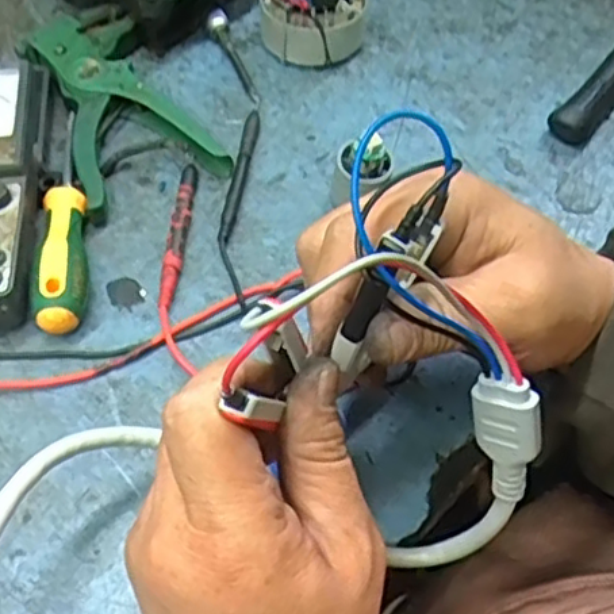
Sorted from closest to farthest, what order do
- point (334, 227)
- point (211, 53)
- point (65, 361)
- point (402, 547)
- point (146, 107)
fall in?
point (334, 227) < point (402, 547) < point (65, 361) < point (146, 107) < point (211, 53)

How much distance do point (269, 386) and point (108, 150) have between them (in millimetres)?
267

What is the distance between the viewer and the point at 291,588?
24.4 centimetres

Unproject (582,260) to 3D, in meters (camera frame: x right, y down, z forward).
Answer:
(0.107, -0.018, 0.325)

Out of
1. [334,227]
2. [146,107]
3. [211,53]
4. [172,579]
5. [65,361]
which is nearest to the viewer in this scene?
[172,579]

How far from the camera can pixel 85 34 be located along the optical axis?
0.519 meters

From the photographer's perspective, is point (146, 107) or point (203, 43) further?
point (203, 43)

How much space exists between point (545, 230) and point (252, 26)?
1.041ft

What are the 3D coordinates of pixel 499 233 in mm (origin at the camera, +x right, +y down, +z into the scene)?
(70, -27, 302)

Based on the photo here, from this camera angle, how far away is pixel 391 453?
380 mm

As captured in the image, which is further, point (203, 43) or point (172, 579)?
point (203, 43)

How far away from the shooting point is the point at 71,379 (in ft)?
1.307

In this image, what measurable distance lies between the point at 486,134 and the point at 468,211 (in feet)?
0.721

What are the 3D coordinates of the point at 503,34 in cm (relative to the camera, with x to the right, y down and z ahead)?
(13.3, -18.5, 56.1)

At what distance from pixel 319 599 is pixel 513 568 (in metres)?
0.186

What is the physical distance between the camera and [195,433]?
243mm

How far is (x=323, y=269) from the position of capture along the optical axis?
0.987 feet

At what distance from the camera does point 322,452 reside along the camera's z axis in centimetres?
27.0

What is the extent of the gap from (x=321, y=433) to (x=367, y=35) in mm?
358

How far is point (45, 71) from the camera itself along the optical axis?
1.648 ft

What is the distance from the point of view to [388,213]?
29.9 centimetres

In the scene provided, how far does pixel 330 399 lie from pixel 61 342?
0.189 meters

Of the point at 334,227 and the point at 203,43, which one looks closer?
the point at 334,227
